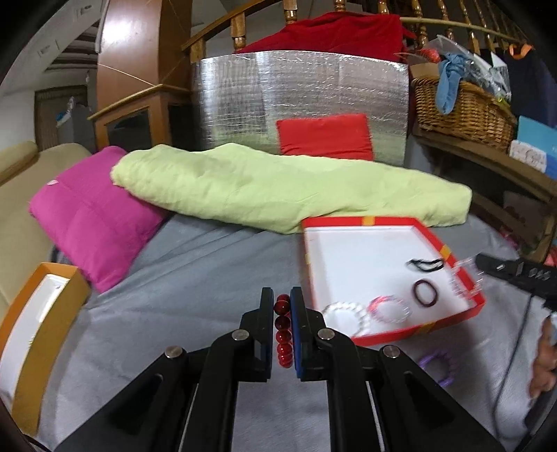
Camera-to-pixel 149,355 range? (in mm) 205
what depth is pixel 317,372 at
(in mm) 61
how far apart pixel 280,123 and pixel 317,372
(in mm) 964
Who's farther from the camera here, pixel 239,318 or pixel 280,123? pixel 280,123
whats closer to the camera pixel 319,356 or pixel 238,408 pixel 319,356
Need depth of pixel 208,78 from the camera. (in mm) 742
